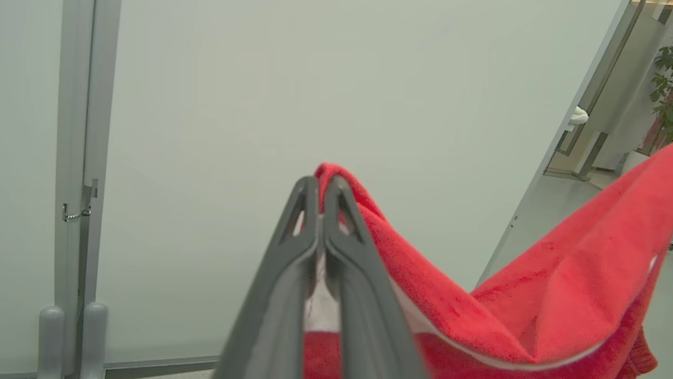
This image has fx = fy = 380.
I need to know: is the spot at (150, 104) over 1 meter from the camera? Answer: No
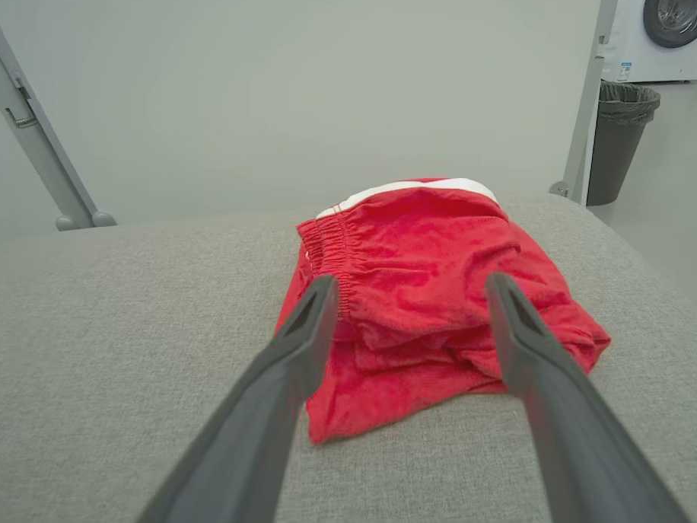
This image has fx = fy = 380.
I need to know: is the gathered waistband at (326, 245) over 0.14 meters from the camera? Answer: Yes
